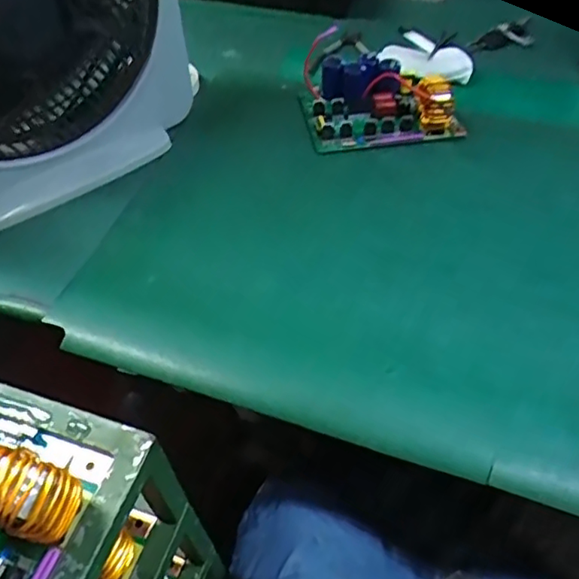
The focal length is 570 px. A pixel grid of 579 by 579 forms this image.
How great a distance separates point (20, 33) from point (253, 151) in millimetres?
271

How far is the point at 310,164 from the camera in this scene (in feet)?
2.224

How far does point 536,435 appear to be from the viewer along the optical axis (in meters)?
0.489

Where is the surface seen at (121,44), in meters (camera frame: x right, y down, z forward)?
(-0.184, -0.269, 0.621)

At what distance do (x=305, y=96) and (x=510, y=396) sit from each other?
0.475 meters

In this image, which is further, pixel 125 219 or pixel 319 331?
pixel 125 219

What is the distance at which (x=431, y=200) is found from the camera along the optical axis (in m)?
0.690

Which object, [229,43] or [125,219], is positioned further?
[229,43]

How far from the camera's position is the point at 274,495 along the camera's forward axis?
2.148 feet

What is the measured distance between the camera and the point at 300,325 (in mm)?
572

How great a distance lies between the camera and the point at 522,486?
0.464m

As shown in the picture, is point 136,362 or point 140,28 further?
point 140,28

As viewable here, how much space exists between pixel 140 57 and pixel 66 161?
0.149 metres

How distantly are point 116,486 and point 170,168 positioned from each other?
44.2 cm

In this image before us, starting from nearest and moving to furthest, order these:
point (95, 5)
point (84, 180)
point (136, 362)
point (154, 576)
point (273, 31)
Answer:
point (154, 576) < point (136, 362) < point (95, 5) < point (84, 180) < point (273, 31)

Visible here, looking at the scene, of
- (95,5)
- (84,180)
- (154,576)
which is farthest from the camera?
(84,180)

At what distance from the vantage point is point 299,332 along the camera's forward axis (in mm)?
567

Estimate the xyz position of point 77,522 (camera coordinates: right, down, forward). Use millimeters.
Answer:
(-124, 136, 330)

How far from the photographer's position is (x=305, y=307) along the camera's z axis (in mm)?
585

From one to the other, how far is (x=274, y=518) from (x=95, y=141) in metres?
0.481

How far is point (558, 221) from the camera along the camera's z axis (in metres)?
0.778

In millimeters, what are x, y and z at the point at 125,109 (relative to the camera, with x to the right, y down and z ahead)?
(-196, -215, 676)

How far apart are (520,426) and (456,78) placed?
2.049 ft
